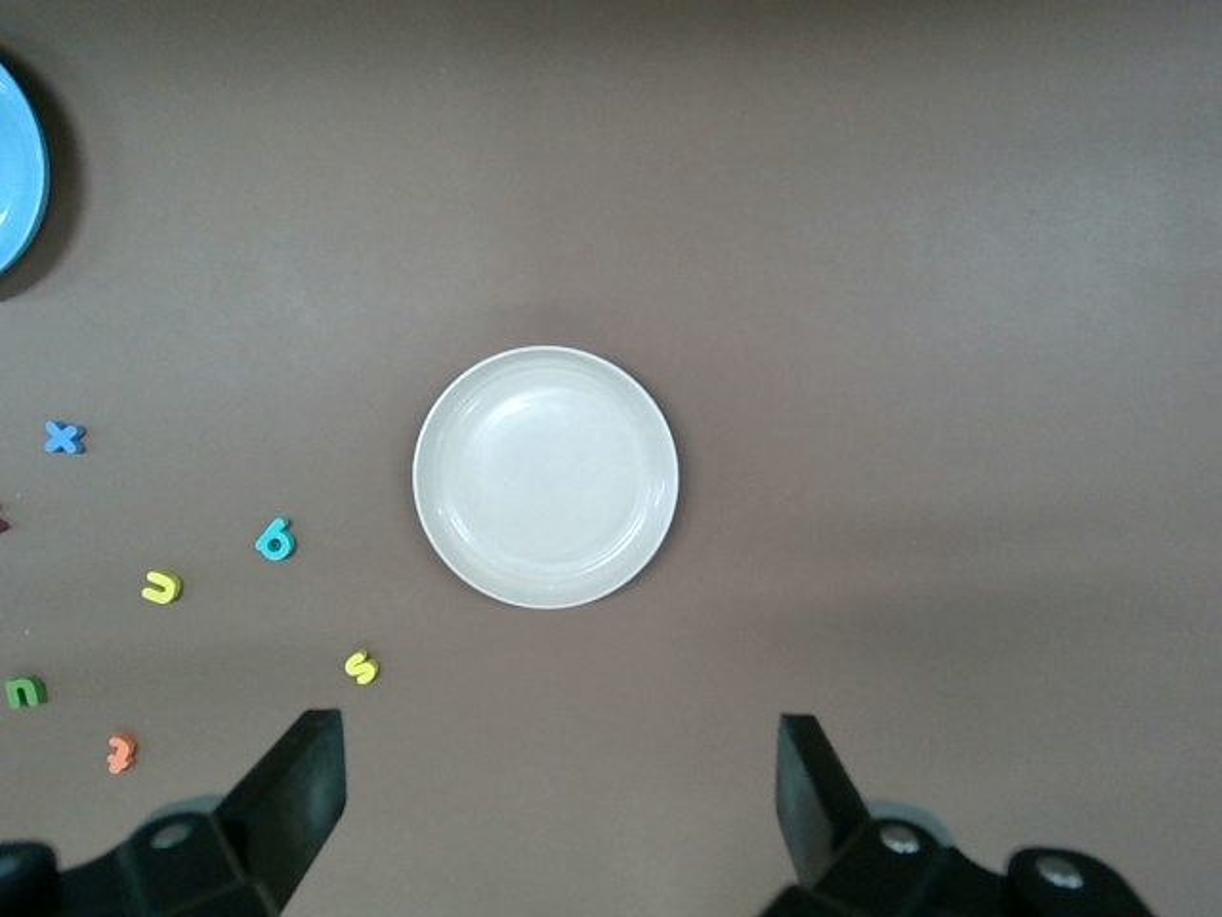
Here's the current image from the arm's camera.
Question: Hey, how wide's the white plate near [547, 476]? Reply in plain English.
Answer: Around 19.7 cm across.

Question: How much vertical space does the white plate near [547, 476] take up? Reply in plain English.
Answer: Its top is 2.1 cm up.

